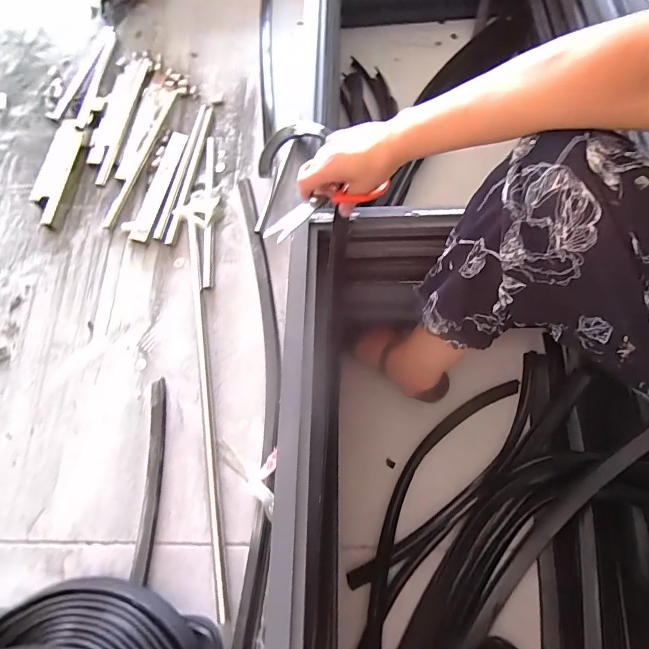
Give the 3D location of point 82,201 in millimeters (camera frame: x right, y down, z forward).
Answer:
(-612, -313, 1000)

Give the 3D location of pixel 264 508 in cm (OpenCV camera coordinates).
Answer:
(-10.4, 31.5, 67.8)

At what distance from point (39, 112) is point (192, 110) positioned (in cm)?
44.3

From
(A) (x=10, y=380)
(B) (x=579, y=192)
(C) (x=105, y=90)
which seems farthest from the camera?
(C) (x=105, y=90)

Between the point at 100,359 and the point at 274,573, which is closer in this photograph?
the point at 274,573

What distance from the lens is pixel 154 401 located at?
78.3cm

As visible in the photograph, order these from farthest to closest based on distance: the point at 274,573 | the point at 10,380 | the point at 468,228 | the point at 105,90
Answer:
the point at 105,90 > the point at 10,380 > the point at 274,573 > the point at 468,228

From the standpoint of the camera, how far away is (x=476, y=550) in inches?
26.11

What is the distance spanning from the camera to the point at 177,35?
1240mm

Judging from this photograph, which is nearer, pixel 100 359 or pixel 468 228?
pixel 468 228

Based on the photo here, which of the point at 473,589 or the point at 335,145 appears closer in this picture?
the point at 335,145

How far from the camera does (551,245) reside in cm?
33.6

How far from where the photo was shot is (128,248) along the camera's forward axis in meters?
0.929

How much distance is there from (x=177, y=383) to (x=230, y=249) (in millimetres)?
323

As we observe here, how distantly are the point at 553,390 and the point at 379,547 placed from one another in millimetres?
418

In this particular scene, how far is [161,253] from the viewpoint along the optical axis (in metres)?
0.921

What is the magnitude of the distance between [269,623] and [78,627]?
1.276 ft

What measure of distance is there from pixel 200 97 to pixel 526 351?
42.10 inches

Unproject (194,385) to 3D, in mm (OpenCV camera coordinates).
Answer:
(-263, 124, 797)

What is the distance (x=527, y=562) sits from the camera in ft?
2.117

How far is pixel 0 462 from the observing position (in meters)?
0.763

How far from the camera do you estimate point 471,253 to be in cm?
41.1

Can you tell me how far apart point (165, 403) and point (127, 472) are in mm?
138
